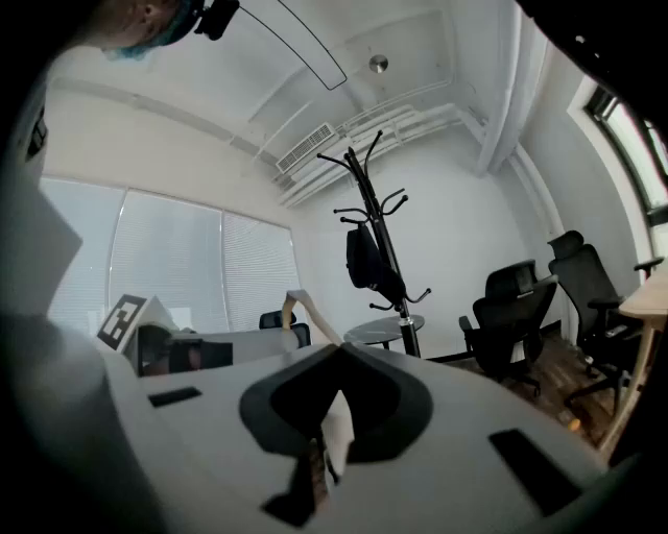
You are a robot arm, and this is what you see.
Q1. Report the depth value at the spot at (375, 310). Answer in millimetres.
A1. approximately 1998 millimetres

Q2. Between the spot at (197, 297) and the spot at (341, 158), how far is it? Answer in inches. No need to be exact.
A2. approximately 90 inches

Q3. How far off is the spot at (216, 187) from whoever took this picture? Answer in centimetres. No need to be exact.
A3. approximately 158 centimetres

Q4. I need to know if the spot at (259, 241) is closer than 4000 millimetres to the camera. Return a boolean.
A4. true

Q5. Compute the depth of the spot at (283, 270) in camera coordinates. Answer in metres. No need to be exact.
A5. approximately 2.13 metres

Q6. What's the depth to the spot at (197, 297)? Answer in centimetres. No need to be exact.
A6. approximately 119 centimetres

